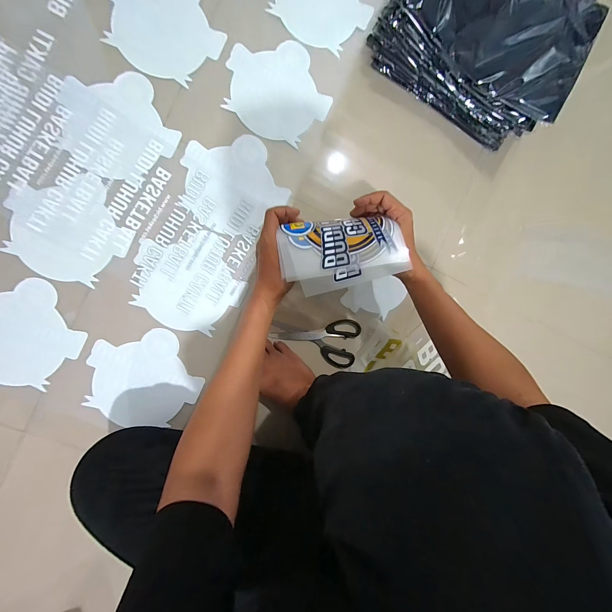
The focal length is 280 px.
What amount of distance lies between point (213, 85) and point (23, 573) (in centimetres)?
97.5

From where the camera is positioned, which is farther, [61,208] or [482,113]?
[482,113]

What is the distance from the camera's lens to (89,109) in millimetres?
490

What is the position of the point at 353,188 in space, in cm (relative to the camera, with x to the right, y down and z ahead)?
(9.7, -23.7, 57.0)

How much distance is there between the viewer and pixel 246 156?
0.537m

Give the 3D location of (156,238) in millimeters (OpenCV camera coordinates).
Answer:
(-278, -125, 522)

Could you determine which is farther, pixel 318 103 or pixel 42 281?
pixel 318 103

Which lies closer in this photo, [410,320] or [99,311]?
[99,311]

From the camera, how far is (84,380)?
51.9 cm

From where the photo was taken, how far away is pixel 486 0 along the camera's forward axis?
1.549ft

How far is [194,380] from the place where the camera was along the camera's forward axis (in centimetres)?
54.6

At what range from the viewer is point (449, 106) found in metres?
0.573

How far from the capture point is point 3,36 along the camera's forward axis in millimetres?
460

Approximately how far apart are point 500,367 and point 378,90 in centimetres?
56.0

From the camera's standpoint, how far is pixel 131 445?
415mm

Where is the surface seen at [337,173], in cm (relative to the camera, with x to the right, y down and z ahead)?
(6.4, -27.0, 57.0)

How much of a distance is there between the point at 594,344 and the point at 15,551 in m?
1.299

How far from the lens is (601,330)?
26.98 inches

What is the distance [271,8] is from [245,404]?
2.304 feet

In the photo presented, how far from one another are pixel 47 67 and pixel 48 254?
0.317m

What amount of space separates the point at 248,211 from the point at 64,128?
337 millimetres
